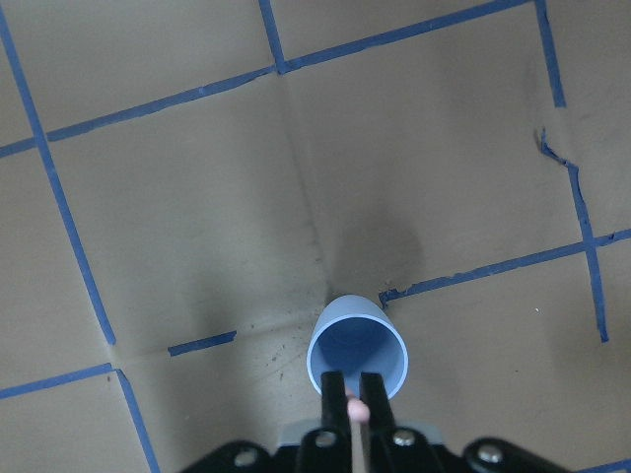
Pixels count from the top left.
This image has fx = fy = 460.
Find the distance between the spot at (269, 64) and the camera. 422 mm
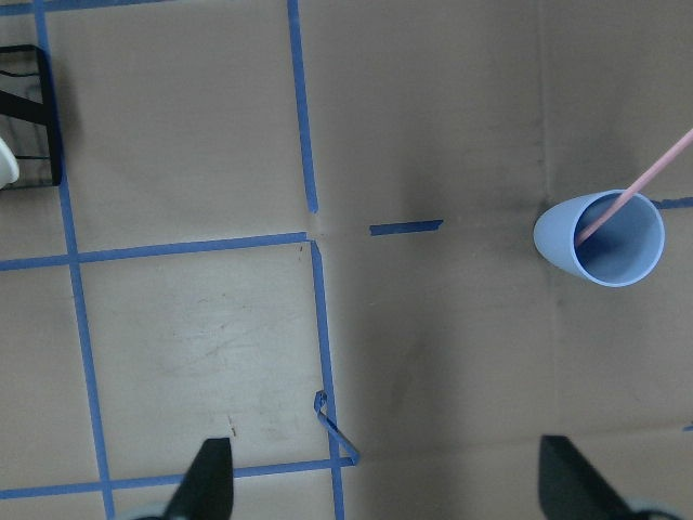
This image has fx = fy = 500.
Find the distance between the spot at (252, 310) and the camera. 506 mm
